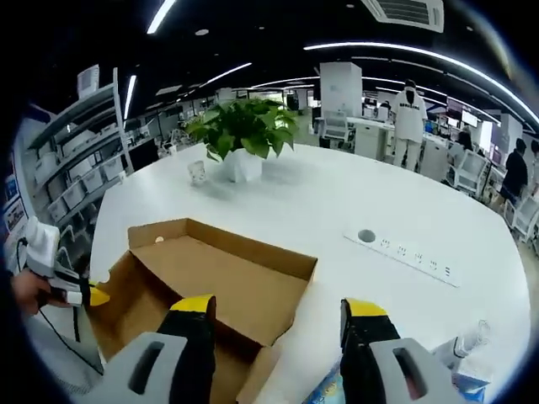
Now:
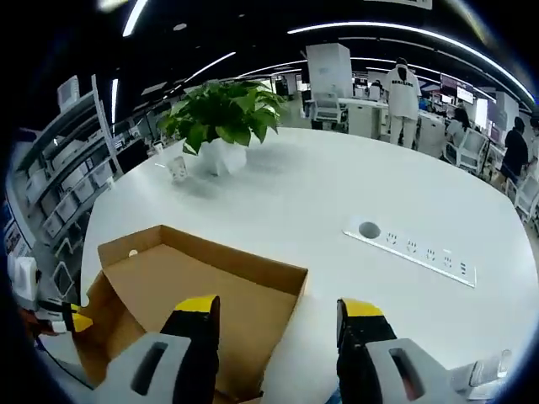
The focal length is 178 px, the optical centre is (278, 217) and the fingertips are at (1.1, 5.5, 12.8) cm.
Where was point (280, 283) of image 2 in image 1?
[293, 269]
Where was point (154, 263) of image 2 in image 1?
[178, 251]
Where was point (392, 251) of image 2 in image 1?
[384, 253]
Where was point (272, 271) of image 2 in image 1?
[287, 259]
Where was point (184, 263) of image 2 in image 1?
[206, 253]
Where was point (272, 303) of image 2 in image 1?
[284, 287]
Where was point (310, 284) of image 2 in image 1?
[318, 272]
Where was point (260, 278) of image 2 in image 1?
[276, 265]
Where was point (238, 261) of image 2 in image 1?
[257, 251]
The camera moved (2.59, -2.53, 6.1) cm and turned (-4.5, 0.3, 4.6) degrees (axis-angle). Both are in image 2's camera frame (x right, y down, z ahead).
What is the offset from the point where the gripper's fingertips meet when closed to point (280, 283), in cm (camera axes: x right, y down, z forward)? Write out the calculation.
Same point in image 1: (293, 269)
Lens distortion: small
Corrected for the turn = (293, 269) rotated by (4.5, -0.3, -4.6) degrees = (295, 253)
Shift in y = 253 - 283 = -30 px
Pixels from centre = 253 - 217 = 36 px
Depth = (focal length * move down - pixels from centre * move ahead) / shift = (178 * (-2.53) - 36 * 6.1) / (-30) = (-450.34 - 219.6) / (-30) = -669.94 / (-30) = 22.3 cm
Right of the camera: about 0.2 cm
Down from the camera: about 8.7 cm
From the fingertips = (right, down, depth) - fingertips = (0.2, 8.7, 22.3) - (1.1, 5.5, 12.8) = (-0.9, 3.2, 9.5) cm
Between the fingers? no
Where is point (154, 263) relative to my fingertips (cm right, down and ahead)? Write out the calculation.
Same point in image 1: (178, 251)
Lens distortion: too large to triangulate
Depth: about 24.6 cm
Right of the camera: about -21.4 cm
Down from the camera: about 8.0 cm
From the fingertips = (right, down, depth) - fingertips = (-21.4, 8.0, 24.6) - (1.1, 5.5, 12.8) = (-22.5, 2.5, 11.8) cm
Between the fingers? no
